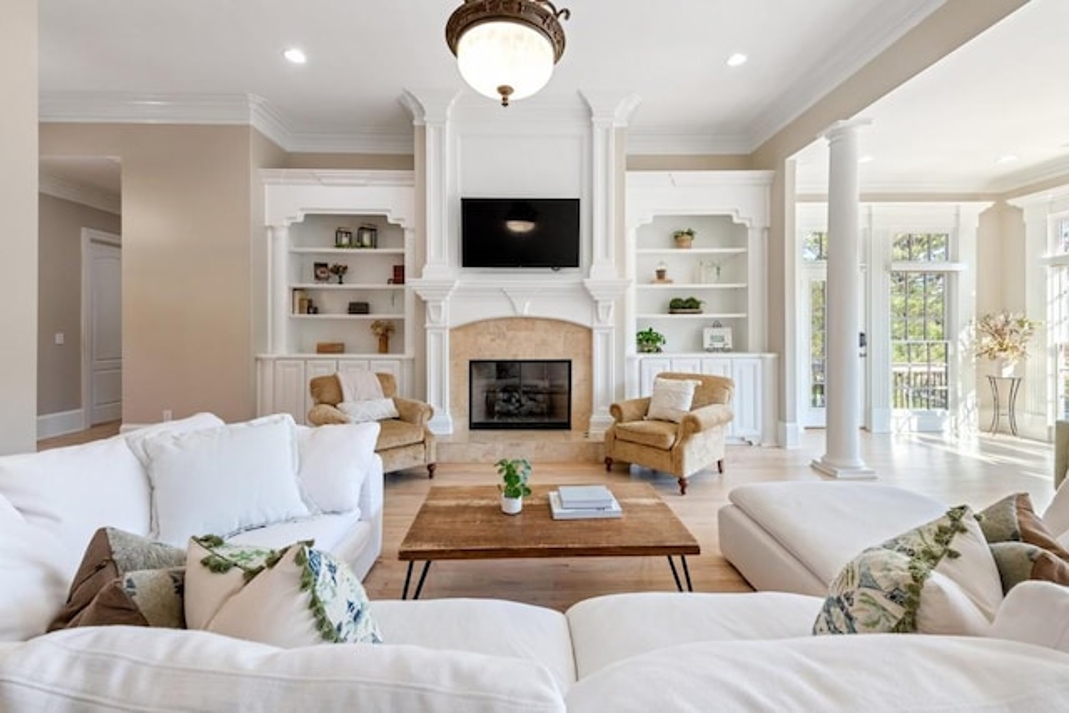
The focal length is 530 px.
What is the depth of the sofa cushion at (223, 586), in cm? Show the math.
Edges: (202, 538), (202, 630)
Actual size ≈ 15.3 cm
Size in pixels = 630 - 538 = 92 px
Depth = focal length * actual size / size in pixels = 530 * 15.3 / 92 = 88.1 cm
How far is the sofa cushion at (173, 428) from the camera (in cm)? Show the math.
Edges: (136, 456), (215, 415)
Actual size ≈ 34.6 cm
Size in pixels = sqrt((215 - 136)^2 + (456 - 415)^2) = 89 px
Depth = focal length * actual size / size in pixels = 530 * 34.6 / 89 = 206.0 cm
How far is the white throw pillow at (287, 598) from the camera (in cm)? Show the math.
Edges: (204, 626), (380, 634)
Actual size ≈ 27.9 cm
Size in pixels = sqrt((380 - 204)^2 + (634 - 626)^2) = 176 px
Depth = focal length * actual size / size in pixels = 530 * 27.9 / 176 = 84.0 cm
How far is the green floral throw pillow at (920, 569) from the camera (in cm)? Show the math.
Edges: (824, 598), (1003, 598)
Actual size ≈ 32.2 cm
Size in pixels = 1003 - 824 = 179 px
Depth = focal length * actual size / size in pixels = 530 * 32.2 / 179 = 95.3 cm
